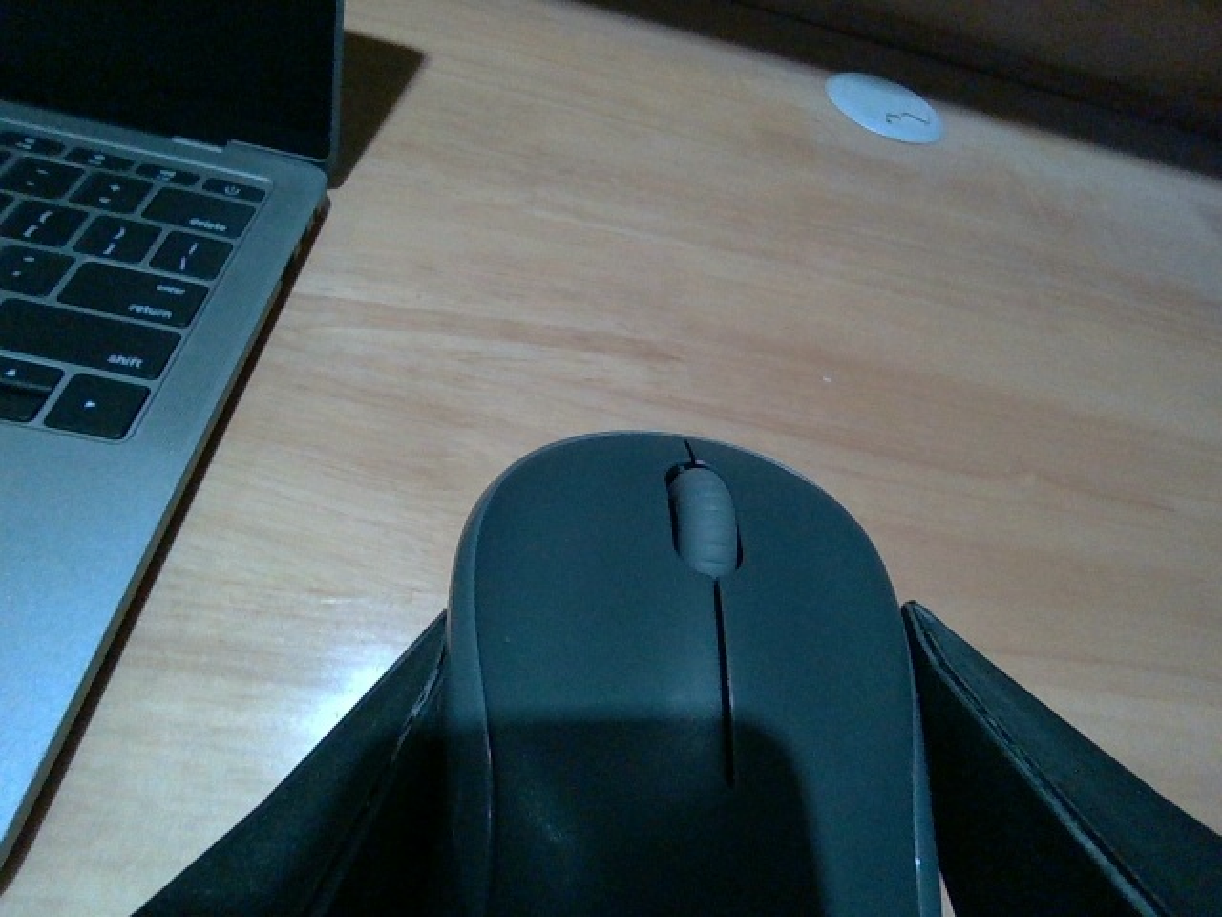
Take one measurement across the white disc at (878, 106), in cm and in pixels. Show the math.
Real size ≈ 6.7 cm
Endpoints: (825, 88), (941, 127)
Size in the image = √((941 − 825)² + (127 − 88)²) = 122 px
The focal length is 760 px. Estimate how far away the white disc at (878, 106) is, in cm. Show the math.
Depth = focal length × real size ÷ size in the image = 760 × 6.7 ÷ 122 = 41.7 cm
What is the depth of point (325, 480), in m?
0.20
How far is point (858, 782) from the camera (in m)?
0.08
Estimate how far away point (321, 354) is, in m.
0.22
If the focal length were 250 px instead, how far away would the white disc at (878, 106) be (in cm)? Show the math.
Depth = focal length × real size ÷ size in the image = 250 × 6.7 ÷ 122 = 13.7 cm
